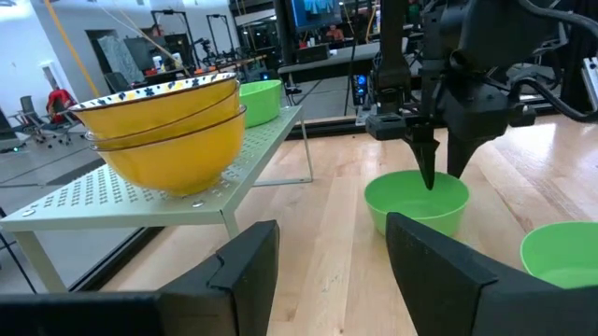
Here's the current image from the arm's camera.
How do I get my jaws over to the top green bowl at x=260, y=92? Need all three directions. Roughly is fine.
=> Left: 7 centimetres, up: 2 centimetres, forward: 33 centimetres
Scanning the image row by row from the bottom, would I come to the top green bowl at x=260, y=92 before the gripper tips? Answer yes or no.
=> No
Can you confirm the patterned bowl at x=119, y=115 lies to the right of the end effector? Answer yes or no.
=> No
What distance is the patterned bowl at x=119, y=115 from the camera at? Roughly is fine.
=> 18 centimetres
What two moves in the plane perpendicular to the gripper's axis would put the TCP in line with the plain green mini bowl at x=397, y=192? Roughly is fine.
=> Right: 12 centimetres, down: 11 centimetres
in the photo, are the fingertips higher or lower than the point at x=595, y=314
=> Higher
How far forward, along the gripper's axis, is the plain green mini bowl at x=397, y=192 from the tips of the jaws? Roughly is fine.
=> 27 centimetres
